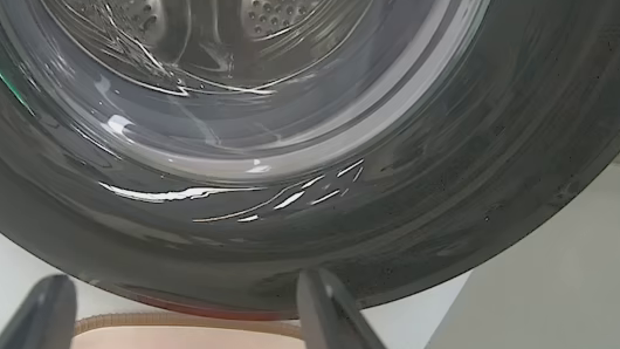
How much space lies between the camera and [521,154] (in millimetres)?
371

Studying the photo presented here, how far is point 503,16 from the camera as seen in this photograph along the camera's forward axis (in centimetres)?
36.2

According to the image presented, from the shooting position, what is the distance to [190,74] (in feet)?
1.378

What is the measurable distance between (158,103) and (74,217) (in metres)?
0.107

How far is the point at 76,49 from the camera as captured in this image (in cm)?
38.6

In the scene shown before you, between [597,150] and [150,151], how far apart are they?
0.285 m

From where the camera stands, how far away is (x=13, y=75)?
1.158ft

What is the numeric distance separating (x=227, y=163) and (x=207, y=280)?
3.56 inches

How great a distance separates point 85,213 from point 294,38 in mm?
200

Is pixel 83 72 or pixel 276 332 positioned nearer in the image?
pixel 83 72

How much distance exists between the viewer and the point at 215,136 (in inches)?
17.25

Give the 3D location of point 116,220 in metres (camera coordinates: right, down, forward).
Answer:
(-0.144, 0.035, 0.410)

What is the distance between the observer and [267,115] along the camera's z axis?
0.440m

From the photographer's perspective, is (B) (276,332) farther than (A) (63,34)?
Yes

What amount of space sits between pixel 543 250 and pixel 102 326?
83.0 cm

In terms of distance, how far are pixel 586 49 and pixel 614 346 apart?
0.711 m

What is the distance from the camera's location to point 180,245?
1.398ft

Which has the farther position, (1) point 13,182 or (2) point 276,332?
(2) point 276,332

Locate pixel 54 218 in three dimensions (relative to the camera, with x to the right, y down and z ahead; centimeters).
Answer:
(-18.6, 3.2, 39.1)

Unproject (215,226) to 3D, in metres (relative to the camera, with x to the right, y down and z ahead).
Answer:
(-0.071, 0.040, 0.430)

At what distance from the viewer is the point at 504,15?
361 millimetres
